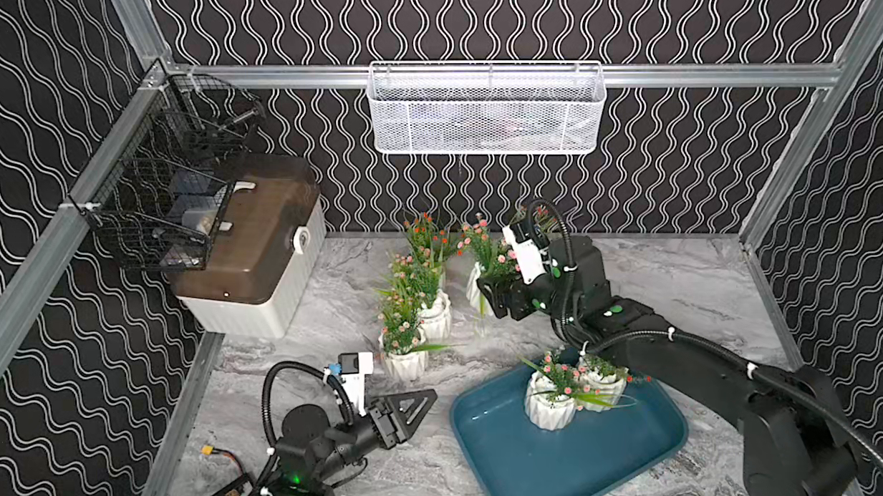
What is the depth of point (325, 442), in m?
0.673
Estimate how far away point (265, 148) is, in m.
1.090
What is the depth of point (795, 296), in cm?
109.3
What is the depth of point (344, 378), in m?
0.758
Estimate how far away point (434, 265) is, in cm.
100.3
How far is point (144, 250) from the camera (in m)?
0.910
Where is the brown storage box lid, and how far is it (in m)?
(262, 221), 0.969 m
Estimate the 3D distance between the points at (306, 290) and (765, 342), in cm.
93.3
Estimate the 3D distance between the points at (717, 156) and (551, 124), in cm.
38.6
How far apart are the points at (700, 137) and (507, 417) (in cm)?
67.6
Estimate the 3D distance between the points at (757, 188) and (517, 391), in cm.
70.5
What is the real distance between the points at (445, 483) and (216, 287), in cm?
53.2
